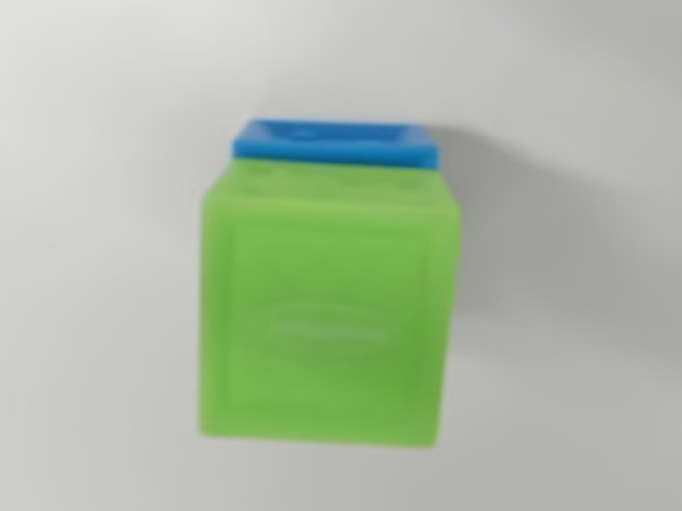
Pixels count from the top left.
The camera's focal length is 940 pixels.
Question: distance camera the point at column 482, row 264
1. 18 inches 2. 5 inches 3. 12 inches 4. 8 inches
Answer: 3

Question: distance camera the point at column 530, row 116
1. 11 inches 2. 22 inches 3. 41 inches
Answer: 1

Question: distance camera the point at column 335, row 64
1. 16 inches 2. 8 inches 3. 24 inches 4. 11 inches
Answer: 4

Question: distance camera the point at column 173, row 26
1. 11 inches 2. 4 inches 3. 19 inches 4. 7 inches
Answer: 1

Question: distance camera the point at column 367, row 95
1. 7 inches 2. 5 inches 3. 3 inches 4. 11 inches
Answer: 4

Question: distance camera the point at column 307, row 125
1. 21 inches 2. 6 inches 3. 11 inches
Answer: 3

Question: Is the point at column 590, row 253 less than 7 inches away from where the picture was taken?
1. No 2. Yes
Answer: 1

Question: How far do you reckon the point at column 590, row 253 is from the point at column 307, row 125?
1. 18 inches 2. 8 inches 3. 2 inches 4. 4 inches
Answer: 4

